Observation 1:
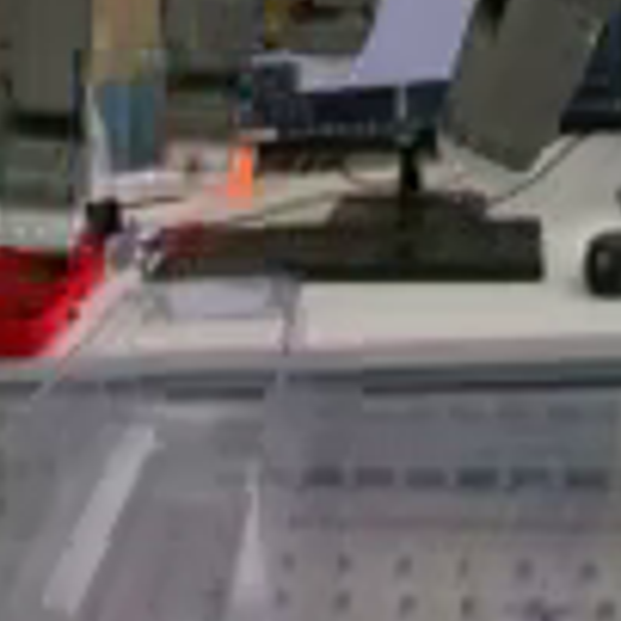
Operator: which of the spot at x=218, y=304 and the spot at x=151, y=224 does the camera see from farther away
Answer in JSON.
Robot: {"value": "spot at x=151, y=224"}
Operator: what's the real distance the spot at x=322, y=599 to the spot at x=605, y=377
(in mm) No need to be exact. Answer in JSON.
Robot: {"value_mm": 511}
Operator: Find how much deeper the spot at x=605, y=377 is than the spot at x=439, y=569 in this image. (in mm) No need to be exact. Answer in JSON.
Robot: {"value_mm": 427}
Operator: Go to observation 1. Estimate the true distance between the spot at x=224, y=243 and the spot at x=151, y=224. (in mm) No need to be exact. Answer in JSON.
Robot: {"value_mm": 205}
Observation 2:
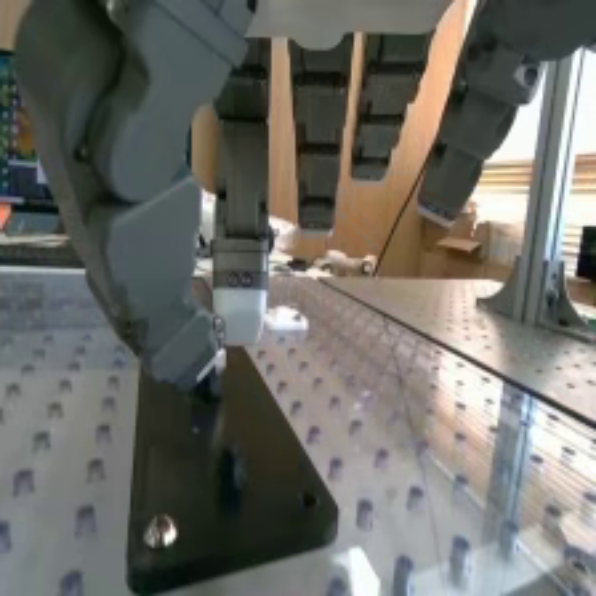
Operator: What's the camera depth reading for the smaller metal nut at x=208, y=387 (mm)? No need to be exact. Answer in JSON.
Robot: {"value_mm": 192}
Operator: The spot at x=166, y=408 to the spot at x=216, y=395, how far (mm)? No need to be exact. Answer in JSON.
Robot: {"value_mm": 26}
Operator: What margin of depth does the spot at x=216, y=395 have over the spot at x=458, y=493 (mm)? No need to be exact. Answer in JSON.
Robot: {"value_mm": 41}
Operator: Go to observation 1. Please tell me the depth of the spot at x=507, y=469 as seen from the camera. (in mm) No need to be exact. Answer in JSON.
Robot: {"value_mm": 428}
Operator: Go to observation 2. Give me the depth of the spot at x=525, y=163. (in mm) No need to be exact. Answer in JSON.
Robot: {"value_mm": 2696}
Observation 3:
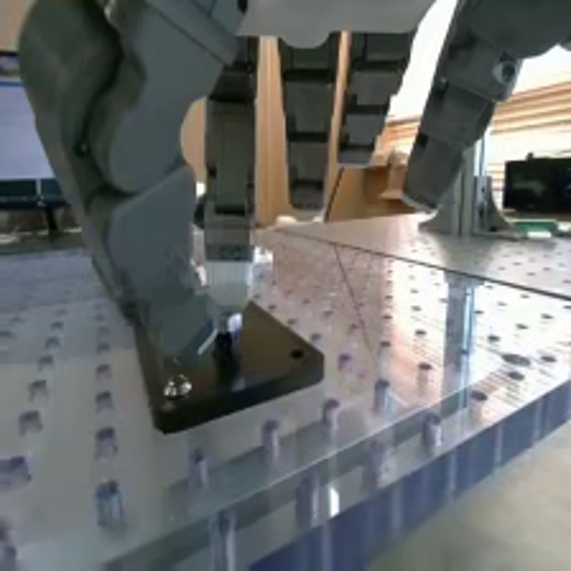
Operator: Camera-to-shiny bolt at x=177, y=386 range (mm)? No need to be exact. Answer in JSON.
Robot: {"value_mm": 124}
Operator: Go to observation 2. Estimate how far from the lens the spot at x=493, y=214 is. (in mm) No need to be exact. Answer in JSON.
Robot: {"value_mm": 2875}
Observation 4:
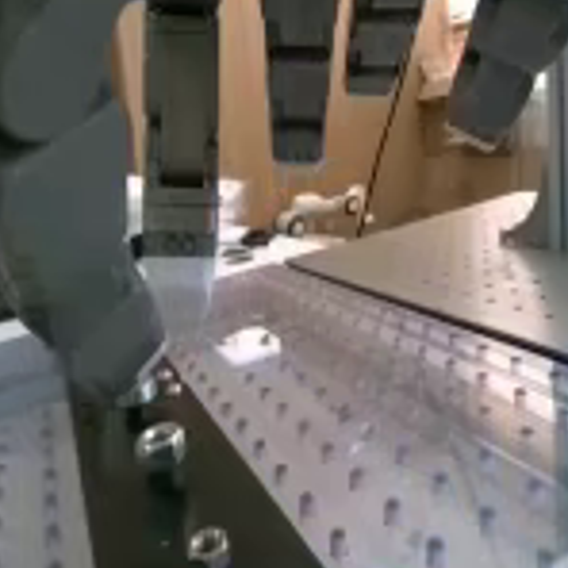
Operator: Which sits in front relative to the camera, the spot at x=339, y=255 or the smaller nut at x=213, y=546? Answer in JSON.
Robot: {"value": "smaller nut at x=213, y=546"}
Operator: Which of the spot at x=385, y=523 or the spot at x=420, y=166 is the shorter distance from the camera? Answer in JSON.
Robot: {"value": "spot at x=385, y=523"}
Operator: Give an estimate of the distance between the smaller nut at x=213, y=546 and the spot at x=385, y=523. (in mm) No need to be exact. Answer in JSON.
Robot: {"value_mm": 67}
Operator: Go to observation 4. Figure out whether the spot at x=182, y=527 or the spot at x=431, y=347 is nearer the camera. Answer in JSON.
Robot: {"value": "spot at x=182, y=527"}
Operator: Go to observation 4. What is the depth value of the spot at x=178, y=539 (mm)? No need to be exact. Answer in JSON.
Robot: {"value_mm": 195}
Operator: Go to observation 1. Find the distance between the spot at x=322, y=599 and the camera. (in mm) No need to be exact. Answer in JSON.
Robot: {"value_mm": 341}
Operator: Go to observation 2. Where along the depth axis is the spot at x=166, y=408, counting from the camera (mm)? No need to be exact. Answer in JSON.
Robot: {"value_mm": 178}
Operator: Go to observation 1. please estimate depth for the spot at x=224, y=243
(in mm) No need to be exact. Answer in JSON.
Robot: {"value_mm": 1067}
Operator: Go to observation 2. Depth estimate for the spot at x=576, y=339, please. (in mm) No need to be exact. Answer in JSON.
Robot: {"value_mm": 391}
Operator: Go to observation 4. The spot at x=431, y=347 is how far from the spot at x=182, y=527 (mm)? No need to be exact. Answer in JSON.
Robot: {"value_mm": 192}
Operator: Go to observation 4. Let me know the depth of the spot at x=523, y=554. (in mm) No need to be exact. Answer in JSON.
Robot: {"value_mm": 175}
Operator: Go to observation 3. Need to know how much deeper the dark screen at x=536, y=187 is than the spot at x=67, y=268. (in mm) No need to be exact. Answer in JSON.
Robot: {"value_mm": 1990}
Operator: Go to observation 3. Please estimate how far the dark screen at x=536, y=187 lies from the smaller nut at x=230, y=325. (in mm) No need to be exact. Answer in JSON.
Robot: {"value_mm": 2840}
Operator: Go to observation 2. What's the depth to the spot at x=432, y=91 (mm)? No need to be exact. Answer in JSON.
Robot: {"value_mm": 3204}
